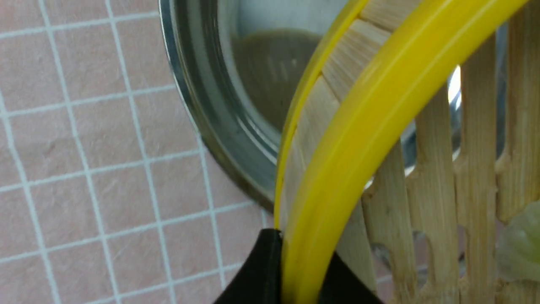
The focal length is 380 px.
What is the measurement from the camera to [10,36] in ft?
0.818

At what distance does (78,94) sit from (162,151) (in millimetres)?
68

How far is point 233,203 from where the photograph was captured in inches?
11.59

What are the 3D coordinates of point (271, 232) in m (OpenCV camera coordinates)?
(-0.002, 0.022, 0.112)

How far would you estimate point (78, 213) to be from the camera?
0.272 m

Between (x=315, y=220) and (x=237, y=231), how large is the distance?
23.2 centimetres

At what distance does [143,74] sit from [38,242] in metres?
0.138

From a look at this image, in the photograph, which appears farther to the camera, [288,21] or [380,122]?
[288,21]

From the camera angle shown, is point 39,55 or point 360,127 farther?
point 39,55

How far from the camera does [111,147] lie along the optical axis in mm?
273

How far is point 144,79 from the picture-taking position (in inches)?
10.82

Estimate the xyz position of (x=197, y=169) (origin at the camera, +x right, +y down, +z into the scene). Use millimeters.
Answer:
(-60, 8, 287)

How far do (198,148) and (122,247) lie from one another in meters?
0.091

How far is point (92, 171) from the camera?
27.2 cm

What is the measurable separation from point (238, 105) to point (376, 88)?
209 millimetres

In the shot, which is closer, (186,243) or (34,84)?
(34,84)

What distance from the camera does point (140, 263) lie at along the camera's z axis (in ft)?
0.941

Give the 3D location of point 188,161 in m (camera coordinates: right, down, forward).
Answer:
(-0.067, 0.002, 0.286)

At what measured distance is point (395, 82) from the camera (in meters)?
0.063

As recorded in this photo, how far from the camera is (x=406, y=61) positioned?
0.205 feet
